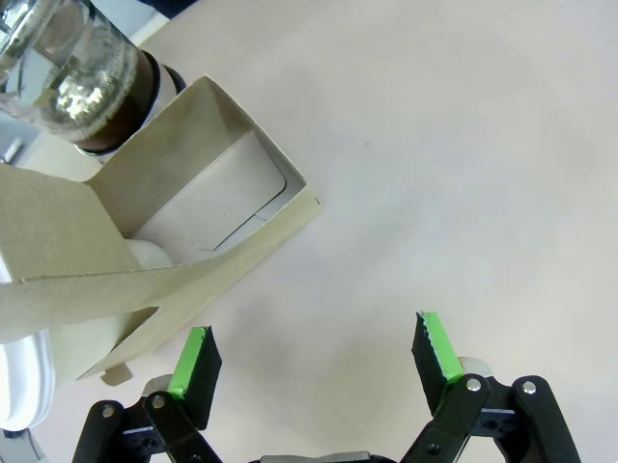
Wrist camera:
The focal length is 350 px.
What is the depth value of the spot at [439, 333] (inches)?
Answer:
Around 4.6 in.
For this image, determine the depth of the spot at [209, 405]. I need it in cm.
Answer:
Roughly 11.0 cm.
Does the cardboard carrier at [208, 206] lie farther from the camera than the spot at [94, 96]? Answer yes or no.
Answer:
Yes.
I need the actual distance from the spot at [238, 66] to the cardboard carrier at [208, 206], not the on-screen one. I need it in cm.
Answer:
It comes to 12.1 cm.
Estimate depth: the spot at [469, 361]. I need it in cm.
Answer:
Maybe 10.1 cm.
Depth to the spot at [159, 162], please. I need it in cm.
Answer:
Depth: 21.2 cm.
